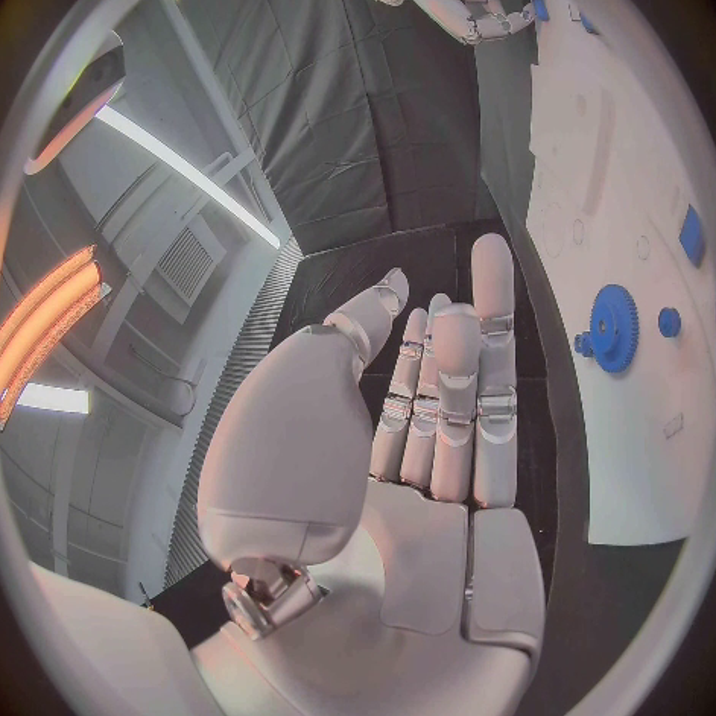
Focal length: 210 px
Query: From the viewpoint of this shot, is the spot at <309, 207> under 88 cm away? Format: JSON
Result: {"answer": false}
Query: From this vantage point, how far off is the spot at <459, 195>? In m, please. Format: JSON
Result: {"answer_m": 0.919}
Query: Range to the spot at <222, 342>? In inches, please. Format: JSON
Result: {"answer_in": 59.2}
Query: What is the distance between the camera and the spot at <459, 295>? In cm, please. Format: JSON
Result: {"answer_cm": 80.7}
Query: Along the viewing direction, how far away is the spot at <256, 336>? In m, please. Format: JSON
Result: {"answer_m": 1.327}
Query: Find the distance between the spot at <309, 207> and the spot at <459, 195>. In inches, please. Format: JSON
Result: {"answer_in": 37.7}
